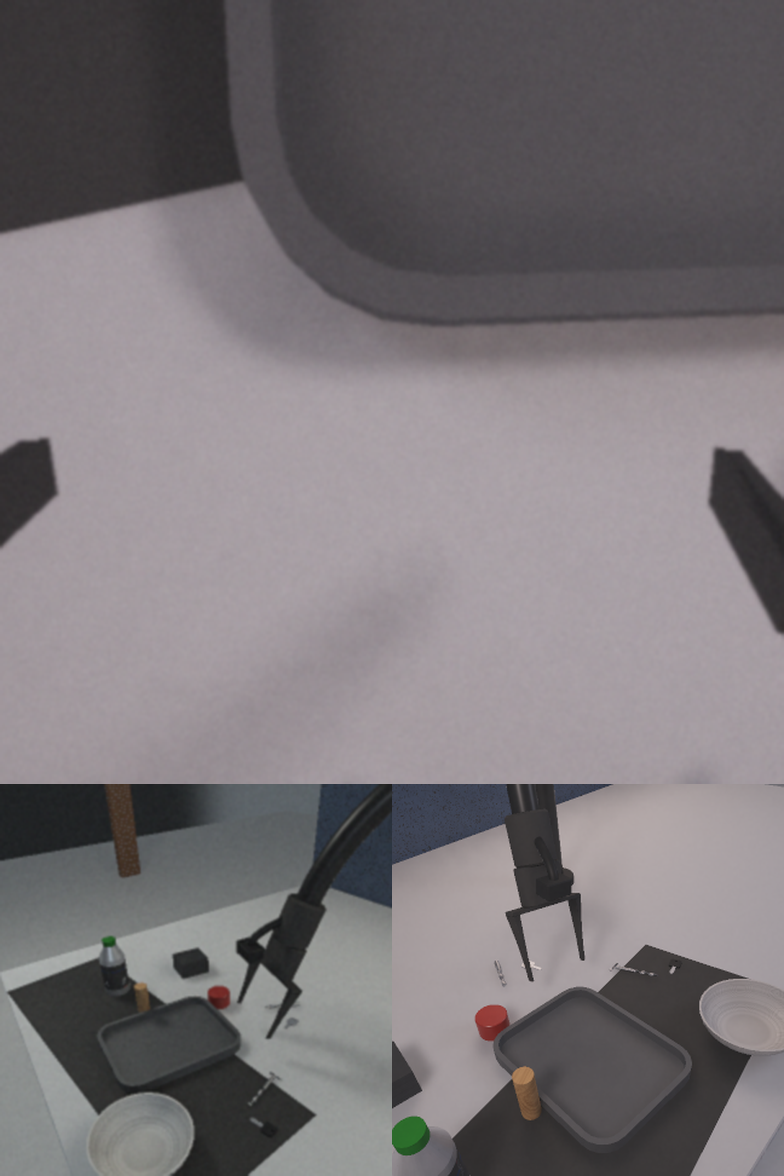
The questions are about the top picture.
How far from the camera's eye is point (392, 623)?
7.02 inches

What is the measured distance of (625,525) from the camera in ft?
0.587

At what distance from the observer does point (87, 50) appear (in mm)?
177

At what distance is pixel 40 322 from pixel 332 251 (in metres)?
0.060

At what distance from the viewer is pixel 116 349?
17.8cm

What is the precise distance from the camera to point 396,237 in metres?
0.175

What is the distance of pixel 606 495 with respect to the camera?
0.179 metres

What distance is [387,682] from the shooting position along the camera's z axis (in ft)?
0.584

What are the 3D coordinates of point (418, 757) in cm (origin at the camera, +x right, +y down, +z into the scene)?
(0.6, 7.3, 17.8)

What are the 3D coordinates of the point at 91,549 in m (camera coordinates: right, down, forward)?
(-0.057, 0.030, 0.177)

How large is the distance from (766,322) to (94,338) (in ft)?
0.438

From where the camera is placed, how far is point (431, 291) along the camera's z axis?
0.522 feet

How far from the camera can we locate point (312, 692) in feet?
0.584

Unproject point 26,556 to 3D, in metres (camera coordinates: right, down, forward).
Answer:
(-0.069, 0.031, 0.177)
